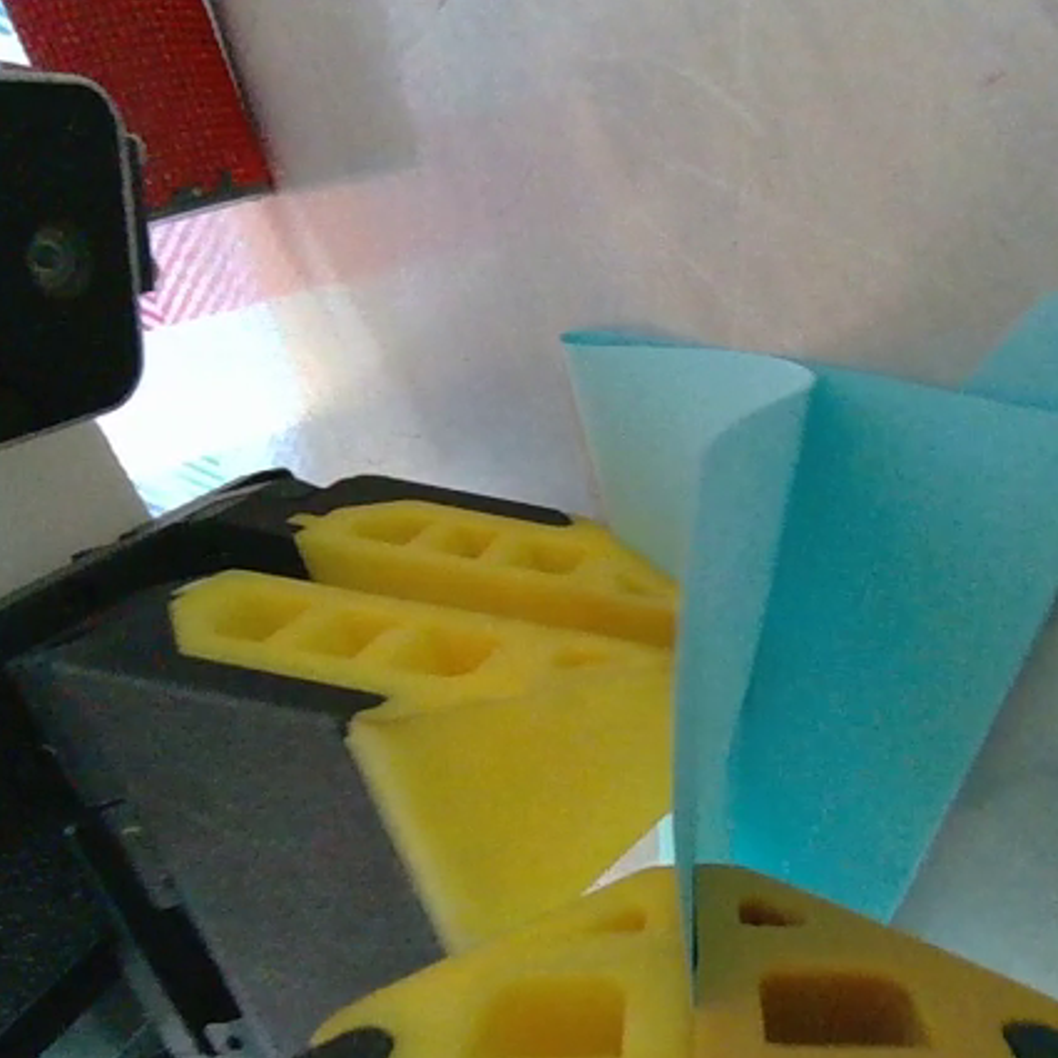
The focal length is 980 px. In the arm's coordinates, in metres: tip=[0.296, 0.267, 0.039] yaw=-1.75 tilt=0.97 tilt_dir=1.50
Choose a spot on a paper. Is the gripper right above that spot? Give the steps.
Paper: at (870, 536)
Spot straight below the gripper: (889, 806)
Offset right in the picture ≈ -0.006 m
Offset up in the picture ≈ 0.031 m
Picture right, in the arm's axes = (cos(yaw), sin(yaw)) = (cos(-1.75), sin(-1.75)) = (-0.178, -0.984)
Picture up, in the arm's axes = (-sin(yaw), cos(yaw)) = (0.984, -0.178)
Move = offset right × picture right + offset up × picture up = -0.006 × (-0.178, -0.984) + 0.031 × (0.984, -0.178) = (0.032, 0.000) m
New position = tip + move = (0.296, 0.267) + (0.032, 0.000) = (0.328, 0.267) m
Distance to move = √(0.032² + 0.000²) = 0.032 m
Lined up (within 0.02 m)? 0.032 ≥ 0.02, so no
